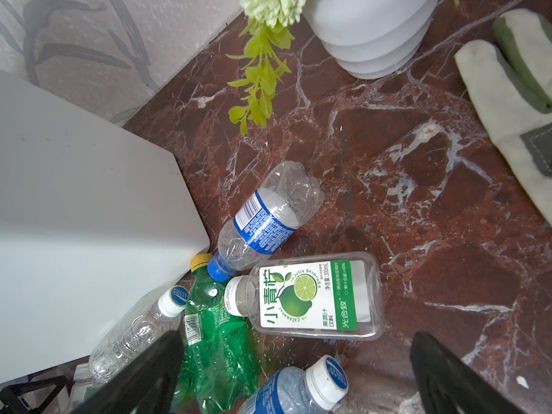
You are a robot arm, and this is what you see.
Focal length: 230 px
**Question:** Suppose two copies of the glove at pixel (551,87) slid sideways at the same speed in opposite directions. Which way, left or right, is the one that exits the photo last going?
**Answer:** left

**Question:** Is a right pan the correct fix for the glove at pixel (551,87) being off-centre?
**Answer:** yes

**Question:** Is there more horizontal room between the white flower pot at pixel (372,33) and the right edge of the photo than between it and the left edge?
**Answer:** no

